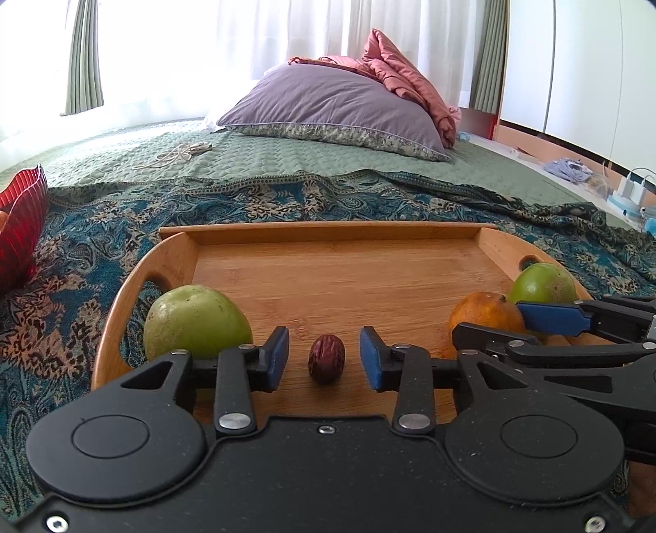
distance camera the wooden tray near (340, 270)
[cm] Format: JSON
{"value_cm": 26.1}
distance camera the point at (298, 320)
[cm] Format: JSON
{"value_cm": 20.6}
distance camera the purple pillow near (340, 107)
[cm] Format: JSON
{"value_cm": 79.2}
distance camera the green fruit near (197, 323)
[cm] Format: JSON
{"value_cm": 12.8}
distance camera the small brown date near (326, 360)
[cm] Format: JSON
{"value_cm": 15.9}
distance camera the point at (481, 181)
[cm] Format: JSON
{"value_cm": 63.0}
